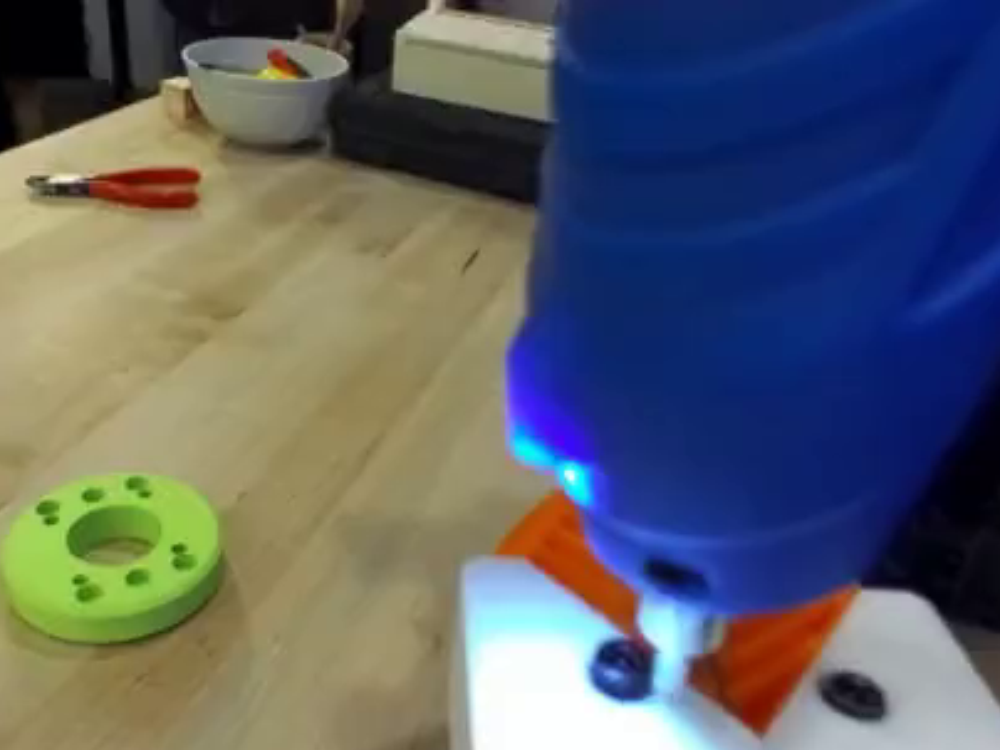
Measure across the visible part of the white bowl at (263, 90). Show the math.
Actual span ≈ 12.5 cm
Edge pixels: (194, 92), (335, 92)
Span in the image = 335 − 194 = 141 px
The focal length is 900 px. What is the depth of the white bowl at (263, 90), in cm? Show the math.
Distance = focal length × actual span ÷ span in the image = 900 × 12.5 ÷ 141 = 79.8 cm
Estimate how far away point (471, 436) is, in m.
0.496
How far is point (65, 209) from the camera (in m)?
0.692
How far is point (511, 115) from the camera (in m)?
0.806
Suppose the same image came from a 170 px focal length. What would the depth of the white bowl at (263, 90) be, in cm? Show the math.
Distance = focal length × actual span ÷ span in the image = 170 × 12.5 ÷ 141 = 15.1 cm
